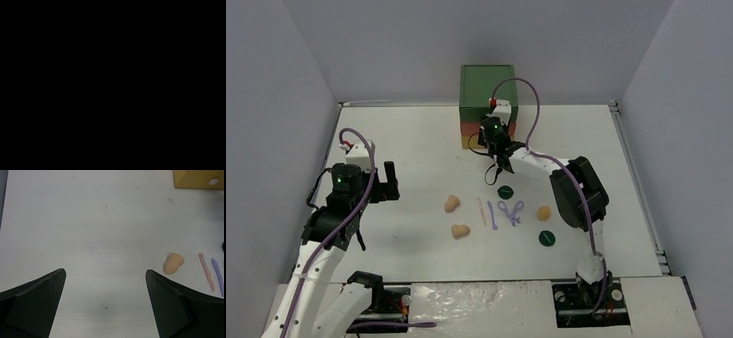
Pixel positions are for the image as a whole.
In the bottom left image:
Q1. how much further does the gripper need to advance to be level with the yellow bottom drawer at [196, 180]
I need it in inches. Number only.
A1. 12.4

Q2. does the gripper need to shift right to line up with the orange stick at [206, 271]
A2. yes

Q3. How far to go forward till I'm level with the orange stick at [206, 271]? I need it in inches. Number only.
A3. 4.7

